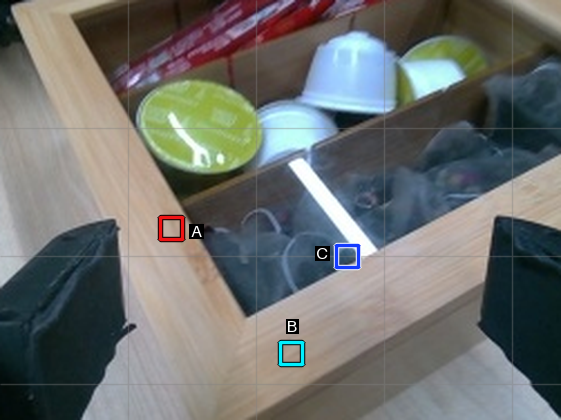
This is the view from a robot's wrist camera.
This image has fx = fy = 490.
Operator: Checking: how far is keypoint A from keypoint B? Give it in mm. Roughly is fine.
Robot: 55
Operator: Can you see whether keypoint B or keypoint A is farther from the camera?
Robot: keypoint A
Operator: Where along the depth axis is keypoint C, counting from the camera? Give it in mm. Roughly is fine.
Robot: 175
